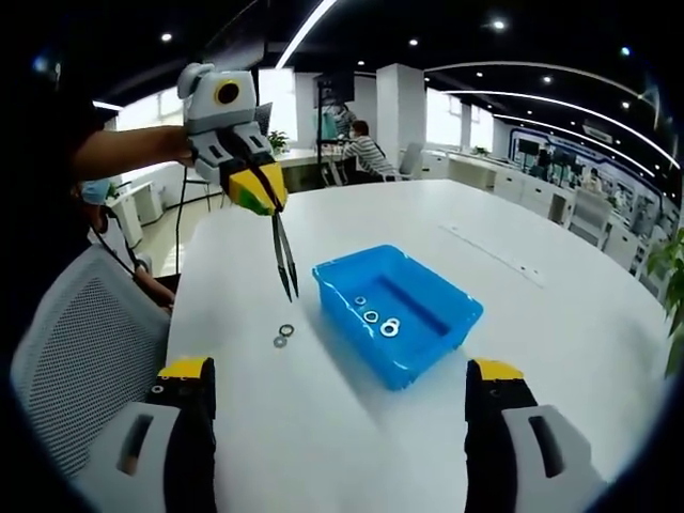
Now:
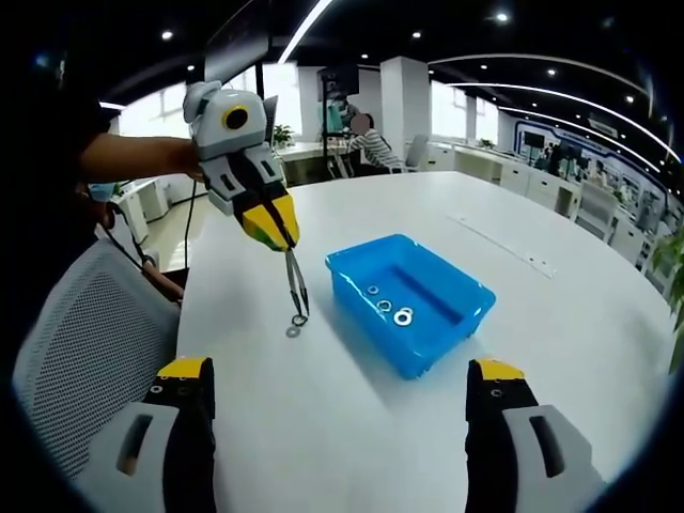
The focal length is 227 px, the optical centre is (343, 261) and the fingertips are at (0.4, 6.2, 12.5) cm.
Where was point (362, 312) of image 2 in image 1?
[349, 323]
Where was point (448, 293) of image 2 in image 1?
[436, 304]
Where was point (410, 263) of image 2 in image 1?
[399, 275]
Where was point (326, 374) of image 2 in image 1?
[312, 384]
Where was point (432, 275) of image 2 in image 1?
[420, 286]
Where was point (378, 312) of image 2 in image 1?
[365, 323]
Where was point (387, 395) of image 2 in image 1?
[373, 406]
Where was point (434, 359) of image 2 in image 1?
[420, 371]
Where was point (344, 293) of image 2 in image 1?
[331, 303]
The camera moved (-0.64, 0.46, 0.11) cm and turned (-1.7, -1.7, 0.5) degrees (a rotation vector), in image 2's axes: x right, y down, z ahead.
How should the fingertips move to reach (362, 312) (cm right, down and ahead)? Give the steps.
Match in image 1: (349, 323)
Lens distortion: small
With the camera's turn undone = (349, 323) rotated by (1.7, 1.7, -0.5) degrees = (356, 316)
Parallax in x = 356 - 362 = -6 px, too small to triangulate
Depth ≈ 22.7 cm
Right of the camera ≈ 2.0 cm
Down from the camera ≈ 5.3 cm
From the fingertips = (right, down, depth) - fingertips = (2.0, 5.3, 22.7) - (0.4, 6.2, 12.5) = (1.6, -0.9, 10.2) cm
Between the fingers? no
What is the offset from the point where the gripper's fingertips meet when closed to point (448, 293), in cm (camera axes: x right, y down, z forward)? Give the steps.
Match in image 1: (436, 304)
Lens distortion: small
With the camera's turn undone = (436, 304) rotated by (1.7, 1.7, -0.5) degrees = (444, 297)
Parallax in x = 444 - 448 = -4 px, too small to triangulate
Depth ≈ 25.2 cm
Right of the camera ≈ 12.7 cm
Down from the camera ≈ 3.9 cm
From the fingertips = (right, down, depth) - fingertips = (12.7, 3.9, 25.2) - (0.4, 6.2, 12.5) = (12.3, -2.3, 12.7) cm
Between the fingers? no
